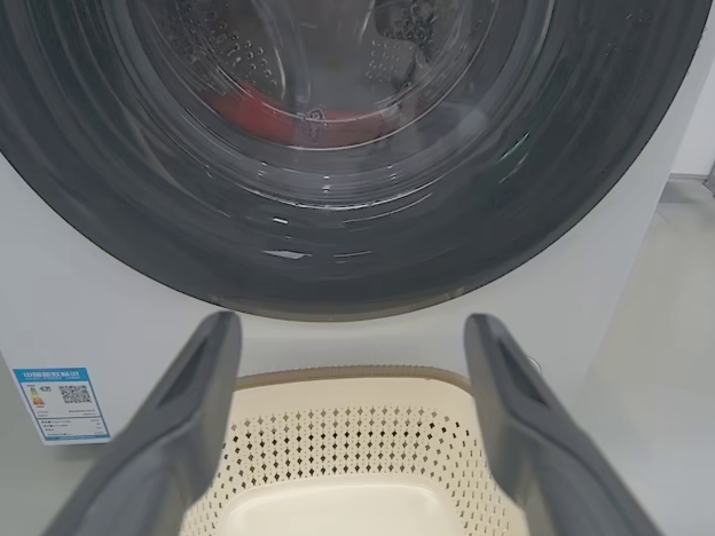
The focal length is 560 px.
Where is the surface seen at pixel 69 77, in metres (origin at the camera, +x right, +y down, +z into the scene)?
(-0.178, -0.117, 0.338)

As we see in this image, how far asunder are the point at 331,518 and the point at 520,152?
14.87 inches

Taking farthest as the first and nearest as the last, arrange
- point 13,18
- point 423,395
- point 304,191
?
point 423,395 > point 304,191 > point 13,18

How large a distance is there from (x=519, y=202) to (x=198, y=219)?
23.0cm

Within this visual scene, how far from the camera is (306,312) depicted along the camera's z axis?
436mm

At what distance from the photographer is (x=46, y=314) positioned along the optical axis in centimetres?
46.3

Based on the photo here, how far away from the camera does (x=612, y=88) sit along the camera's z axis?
357 millimetres

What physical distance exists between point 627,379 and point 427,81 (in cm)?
50.8

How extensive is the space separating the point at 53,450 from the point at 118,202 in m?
0.349

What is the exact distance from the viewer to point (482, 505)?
49.2cm

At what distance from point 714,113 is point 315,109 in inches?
36.10

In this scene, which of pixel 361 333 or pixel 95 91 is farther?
pixel 361 333

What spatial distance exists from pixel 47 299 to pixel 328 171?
9.84 inches

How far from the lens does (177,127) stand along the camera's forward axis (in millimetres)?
399

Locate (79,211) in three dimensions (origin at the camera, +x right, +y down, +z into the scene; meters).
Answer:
(-0.186, -0.037, 0.374)

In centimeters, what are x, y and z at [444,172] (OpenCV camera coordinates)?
(6.7, -7.2, 42.2)

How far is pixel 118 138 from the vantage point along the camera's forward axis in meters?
0.364

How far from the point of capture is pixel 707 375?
0.743 m

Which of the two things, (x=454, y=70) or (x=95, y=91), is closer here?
(x=95, y=91)

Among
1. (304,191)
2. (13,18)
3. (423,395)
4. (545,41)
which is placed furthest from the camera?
(423,395)

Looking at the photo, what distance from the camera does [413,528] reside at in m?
0.532

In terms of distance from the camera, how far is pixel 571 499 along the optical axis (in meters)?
0.061
